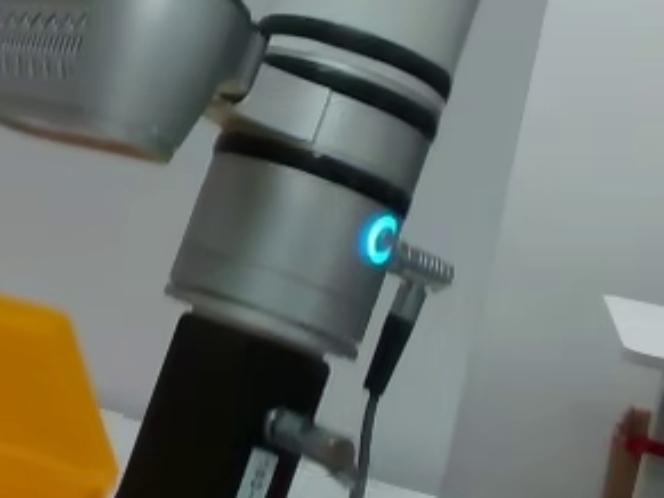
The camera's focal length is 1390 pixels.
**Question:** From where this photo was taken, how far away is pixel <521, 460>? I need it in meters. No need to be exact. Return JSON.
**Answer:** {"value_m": 2.7}

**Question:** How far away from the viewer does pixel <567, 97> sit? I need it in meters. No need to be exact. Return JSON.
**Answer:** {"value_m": 2.6}

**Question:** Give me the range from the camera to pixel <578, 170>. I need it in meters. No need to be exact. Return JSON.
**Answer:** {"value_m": 2.6}

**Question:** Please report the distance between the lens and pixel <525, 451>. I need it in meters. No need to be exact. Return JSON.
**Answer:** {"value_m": 2.7}

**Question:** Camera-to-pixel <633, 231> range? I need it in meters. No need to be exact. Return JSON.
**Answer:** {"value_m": 2.6}

